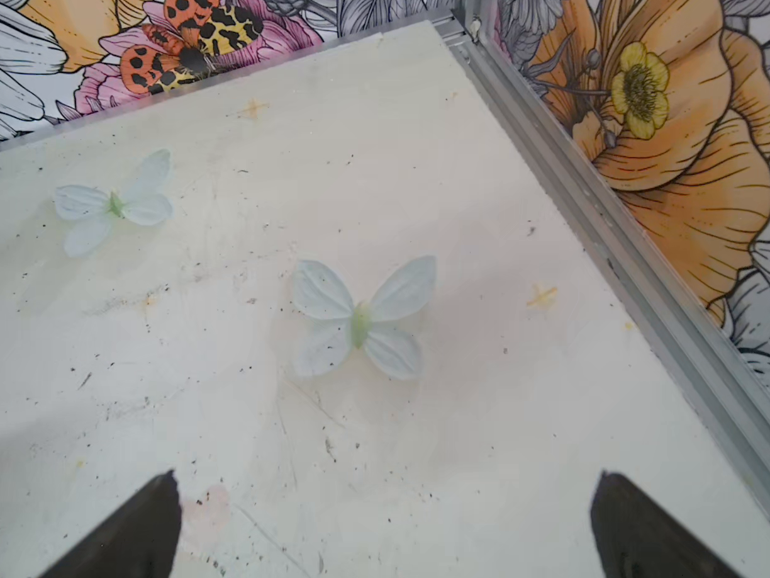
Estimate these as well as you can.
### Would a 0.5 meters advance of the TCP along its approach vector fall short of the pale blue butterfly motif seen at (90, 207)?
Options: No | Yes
No

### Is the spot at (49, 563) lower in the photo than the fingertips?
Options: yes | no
yes

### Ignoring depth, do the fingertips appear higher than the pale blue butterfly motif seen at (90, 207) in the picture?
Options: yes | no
no

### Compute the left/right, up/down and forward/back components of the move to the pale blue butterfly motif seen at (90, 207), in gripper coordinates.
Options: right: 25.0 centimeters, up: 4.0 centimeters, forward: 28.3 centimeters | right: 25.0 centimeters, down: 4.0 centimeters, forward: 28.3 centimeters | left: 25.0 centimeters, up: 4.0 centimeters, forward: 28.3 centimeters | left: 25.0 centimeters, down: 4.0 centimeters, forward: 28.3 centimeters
left: 25.0 centimeters, down: 4.0 centimeters, forward: 28.3 centimeters

